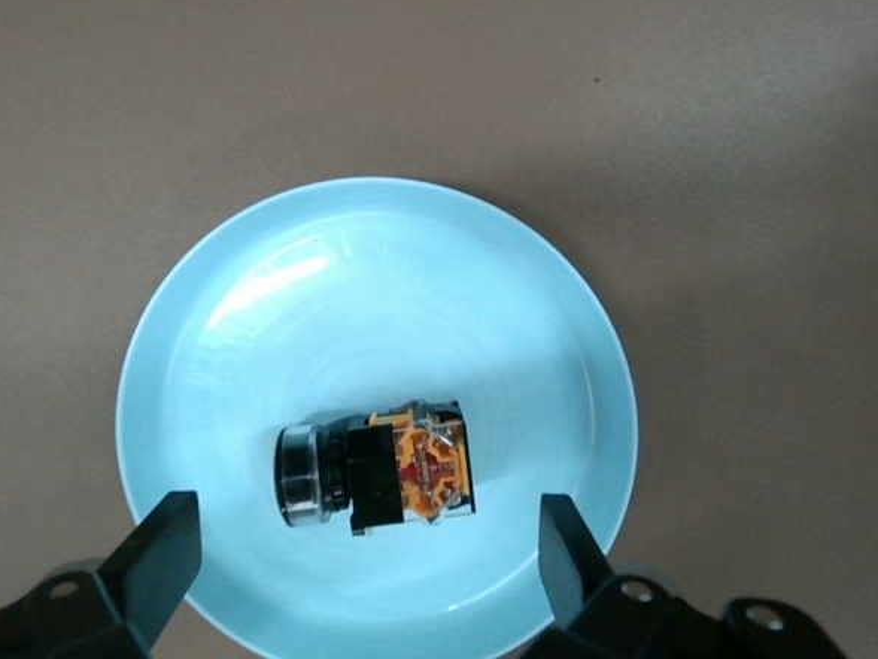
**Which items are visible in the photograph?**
A push-button switch, a light blue plate, a brownish-grey surface and two black gripper fingers are visible.

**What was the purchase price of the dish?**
The photograph cannot show this.

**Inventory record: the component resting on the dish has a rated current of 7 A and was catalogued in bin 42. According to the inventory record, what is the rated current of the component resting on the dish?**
The rated current of the component is recorded as 7 A.

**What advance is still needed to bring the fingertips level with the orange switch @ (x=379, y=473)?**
3.0 cm

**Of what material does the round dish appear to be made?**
It appears to be plastic.

